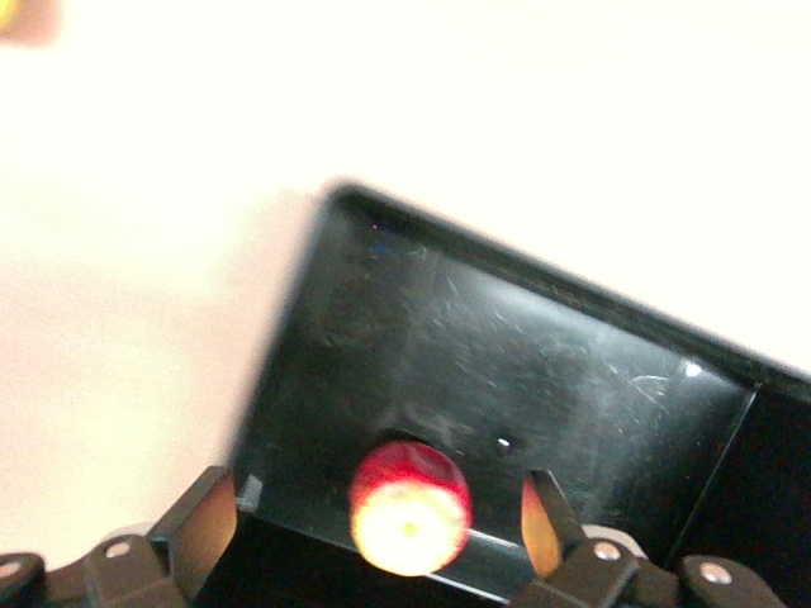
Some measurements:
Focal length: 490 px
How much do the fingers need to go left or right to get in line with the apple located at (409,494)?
1.0 cm right
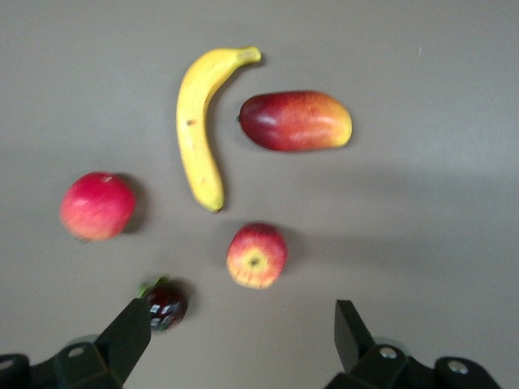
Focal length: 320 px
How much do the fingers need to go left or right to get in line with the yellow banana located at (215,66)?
4.1 cm left
